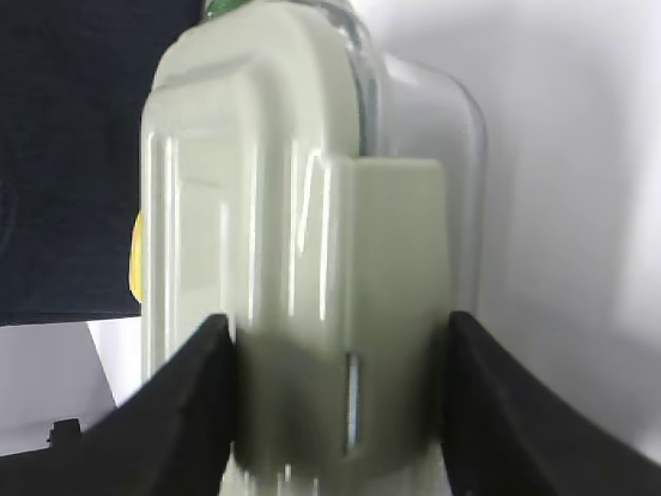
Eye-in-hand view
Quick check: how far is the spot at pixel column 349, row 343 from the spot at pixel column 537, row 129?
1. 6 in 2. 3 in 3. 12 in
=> 2
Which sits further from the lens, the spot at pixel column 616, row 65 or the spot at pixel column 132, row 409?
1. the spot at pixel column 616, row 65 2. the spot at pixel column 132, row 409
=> 1
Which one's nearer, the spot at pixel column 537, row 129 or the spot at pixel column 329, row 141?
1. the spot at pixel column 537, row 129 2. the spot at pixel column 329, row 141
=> 2
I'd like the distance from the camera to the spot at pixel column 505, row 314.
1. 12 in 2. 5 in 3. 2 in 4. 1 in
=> 2
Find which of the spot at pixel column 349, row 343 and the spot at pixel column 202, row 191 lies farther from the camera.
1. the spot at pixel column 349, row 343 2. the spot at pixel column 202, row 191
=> 2
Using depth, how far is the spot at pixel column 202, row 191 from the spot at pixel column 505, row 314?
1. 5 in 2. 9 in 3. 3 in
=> 3
